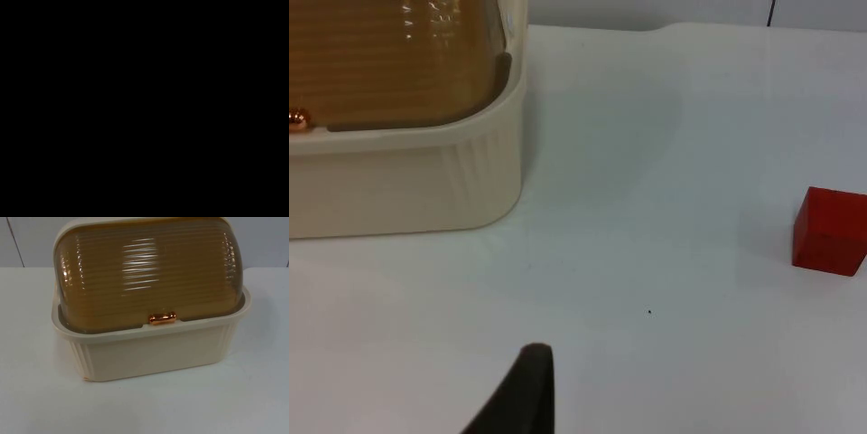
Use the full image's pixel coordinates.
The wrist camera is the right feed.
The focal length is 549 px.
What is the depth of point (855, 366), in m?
0.406
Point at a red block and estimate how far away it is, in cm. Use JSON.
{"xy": [830, 230], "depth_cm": 42.8}
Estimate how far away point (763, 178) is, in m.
0.535
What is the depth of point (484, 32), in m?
0.418
